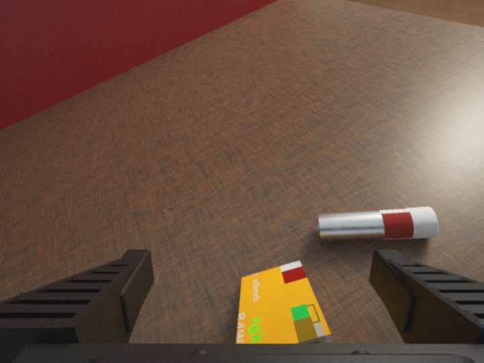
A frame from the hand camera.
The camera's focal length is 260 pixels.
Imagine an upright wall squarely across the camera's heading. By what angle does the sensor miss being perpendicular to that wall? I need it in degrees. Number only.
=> 44
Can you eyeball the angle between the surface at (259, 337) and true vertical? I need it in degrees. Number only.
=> 49
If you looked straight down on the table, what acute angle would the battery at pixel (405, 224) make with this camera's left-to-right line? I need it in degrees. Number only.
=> 6
